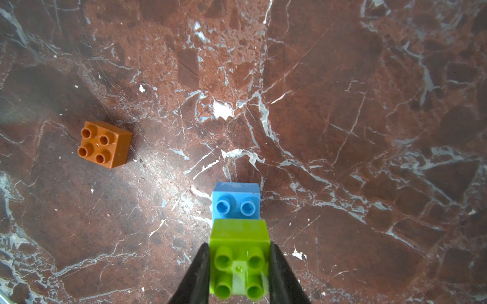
| the small orange lego brick @ 105,140 left-right relation to gripper | left |
| gap fingertips the small green lego brick @ 239,238 | 1.2 centimetres |
| forward gap from the gripper tips along the gripper's axis to the small orange lego brick @ 105,140 | 7.6 centimetres |
